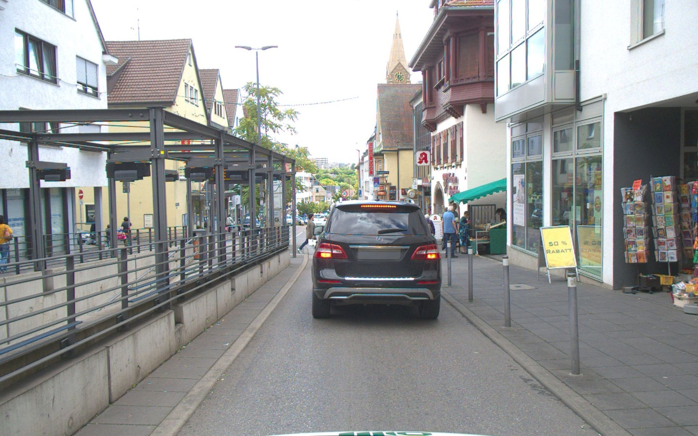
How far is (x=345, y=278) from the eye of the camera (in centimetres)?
789

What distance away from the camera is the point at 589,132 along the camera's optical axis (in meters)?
11.7

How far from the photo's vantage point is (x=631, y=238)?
10.3m

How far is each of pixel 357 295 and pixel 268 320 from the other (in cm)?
155

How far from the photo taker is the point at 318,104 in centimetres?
3570

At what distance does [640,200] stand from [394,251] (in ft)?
16.3

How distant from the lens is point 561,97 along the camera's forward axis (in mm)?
12127

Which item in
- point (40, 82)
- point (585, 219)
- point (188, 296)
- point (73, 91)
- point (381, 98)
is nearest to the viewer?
point (188, 296)

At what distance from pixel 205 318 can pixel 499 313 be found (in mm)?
4382

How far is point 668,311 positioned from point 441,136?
21636 millimetres

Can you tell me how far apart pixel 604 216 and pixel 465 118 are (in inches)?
520

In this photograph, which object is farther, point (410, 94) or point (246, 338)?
point (410, 94)

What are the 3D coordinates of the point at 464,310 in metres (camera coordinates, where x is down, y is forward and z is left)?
(1.49, 9.50, -1.78)

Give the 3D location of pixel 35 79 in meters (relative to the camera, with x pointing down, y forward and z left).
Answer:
(-4.81, 21.98, 11.98)

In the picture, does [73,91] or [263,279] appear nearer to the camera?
[263,279]

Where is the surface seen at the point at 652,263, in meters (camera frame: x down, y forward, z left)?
(0.86, 10.71, -5.42)

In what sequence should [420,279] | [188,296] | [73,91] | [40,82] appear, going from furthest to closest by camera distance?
[73,91]
[40,82]
[420,279]
[188,296]

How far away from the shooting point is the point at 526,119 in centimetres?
1552

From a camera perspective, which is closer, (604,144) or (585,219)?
(604,144)

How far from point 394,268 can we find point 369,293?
483mm

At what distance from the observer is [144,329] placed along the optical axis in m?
5.31

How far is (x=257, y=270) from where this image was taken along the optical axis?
11.7m

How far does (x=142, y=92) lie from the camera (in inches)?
1581
